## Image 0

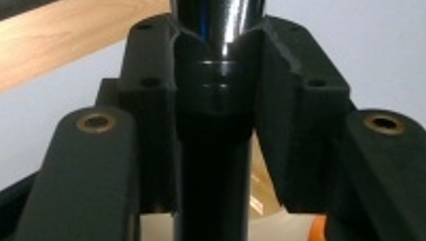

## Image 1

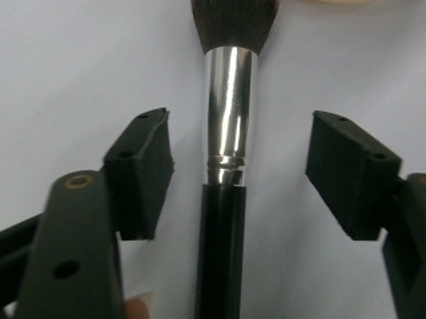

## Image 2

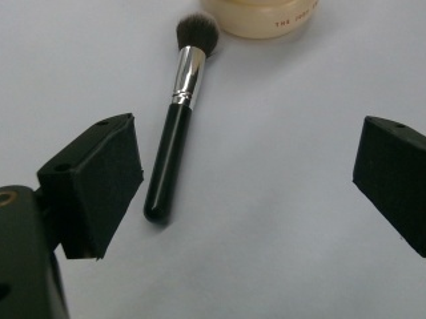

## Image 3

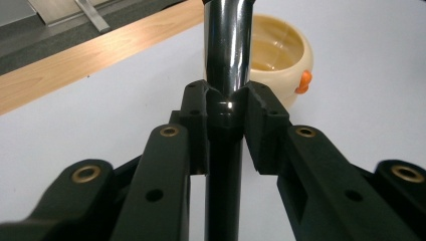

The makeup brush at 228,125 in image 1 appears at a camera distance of one hundred three millimetres.
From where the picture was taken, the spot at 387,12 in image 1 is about one hundred twenty-three millimetres away.
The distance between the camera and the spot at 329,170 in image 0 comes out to eighty-seven millimetres.
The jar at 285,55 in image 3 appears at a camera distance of two hundred thirty-seven millimetres.
